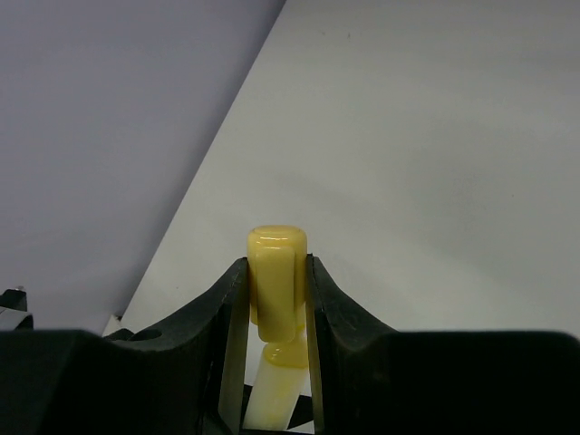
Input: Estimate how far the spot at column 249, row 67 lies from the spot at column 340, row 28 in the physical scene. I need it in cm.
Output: Looks like 18.6 cm.
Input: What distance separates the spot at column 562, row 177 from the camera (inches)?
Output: It's about 10.7 in away.
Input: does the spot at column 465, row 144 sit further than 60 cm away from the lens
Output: no
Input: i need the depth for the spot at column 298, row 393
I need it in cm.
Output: It's about 17.6 cm away.
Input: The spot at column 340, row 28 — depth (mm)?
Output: That's 493 mm.
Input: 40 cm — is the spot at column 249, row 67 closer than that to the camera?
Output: no
